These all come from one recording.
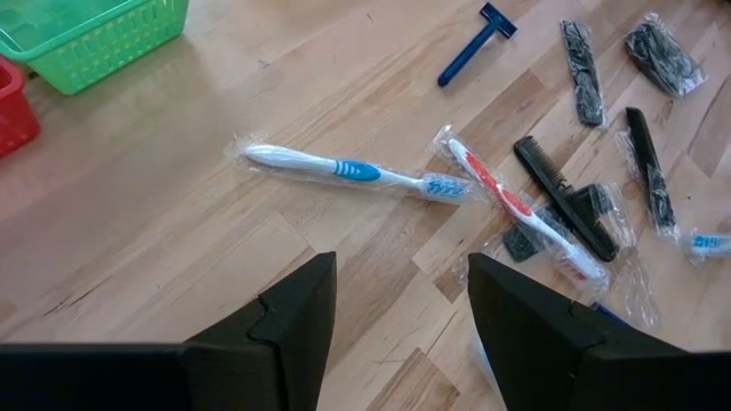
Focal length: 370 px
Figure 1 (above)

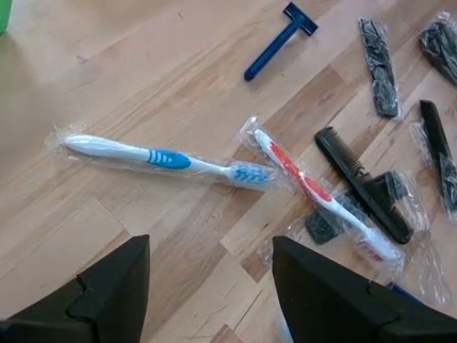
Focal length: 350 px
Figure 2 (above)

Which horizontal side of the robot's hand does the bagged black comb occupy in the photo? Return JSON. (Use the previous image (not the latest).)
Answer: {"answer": "right"}
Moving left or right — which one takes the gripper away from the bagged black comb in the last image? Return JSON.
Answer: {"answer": "left"}
